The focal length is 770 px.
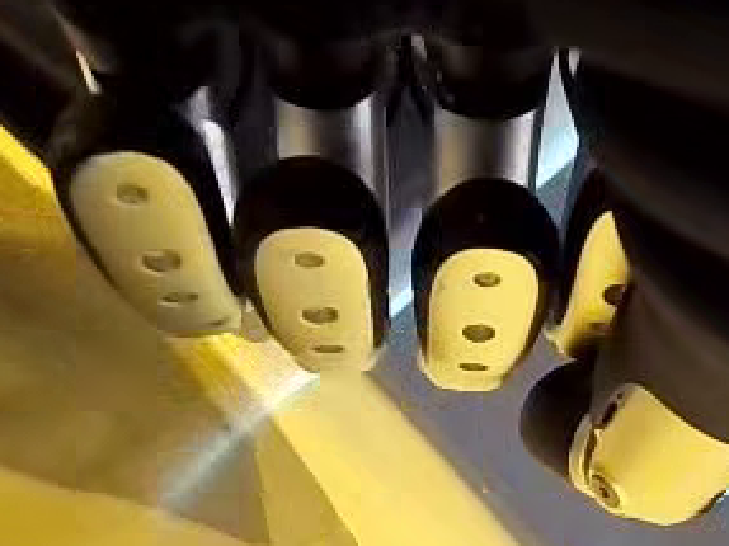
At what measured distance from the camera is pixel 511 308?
10.6 cm

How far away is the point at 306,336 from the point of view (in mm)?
121

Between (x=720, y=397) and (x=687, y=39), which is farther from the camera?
(x=720, y=397)

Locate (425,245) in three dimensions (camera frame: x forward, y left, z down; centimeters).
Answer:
(10.6, -0.8, -0.4)

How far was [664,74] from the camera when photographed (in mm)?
57

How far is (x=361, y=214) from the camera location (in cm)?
10.2

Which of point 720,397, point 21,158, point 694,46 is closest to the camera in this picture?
point 694,46

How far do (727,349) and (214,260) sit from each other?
0.232 ft

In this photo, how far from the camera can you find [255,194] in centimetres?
10.5

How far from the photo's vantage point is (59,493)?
136 millimetres

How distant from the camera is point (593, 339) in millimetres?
107

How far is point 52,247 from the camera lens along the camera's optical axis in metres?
0.154

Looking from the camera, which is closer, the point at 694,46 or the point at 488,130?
the point at 694,46

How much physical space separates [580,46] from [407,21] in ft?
0.083

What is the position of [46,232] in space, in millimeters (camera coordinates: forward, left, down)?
(158, 57, -6)

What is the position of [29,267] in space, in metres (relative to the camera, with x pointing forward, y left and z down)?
(0.141, 0.054, 0.000)

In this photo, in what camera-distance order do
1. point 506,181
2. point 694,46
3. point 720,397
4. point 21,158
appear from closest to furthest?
point 694,46 < point 720,397 < point 506,181 < point 21,158

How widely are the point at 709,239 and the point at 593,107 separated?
1.6 cm

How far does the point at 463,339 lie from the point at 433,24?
4.6 centimetres

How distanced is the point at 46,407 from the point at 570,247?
0.335ft

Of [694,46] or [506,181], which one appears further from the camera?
[506,181]

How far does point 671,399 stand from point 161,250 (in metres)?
0.068

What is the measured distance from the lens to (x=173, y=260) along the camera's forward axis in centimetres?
11.1
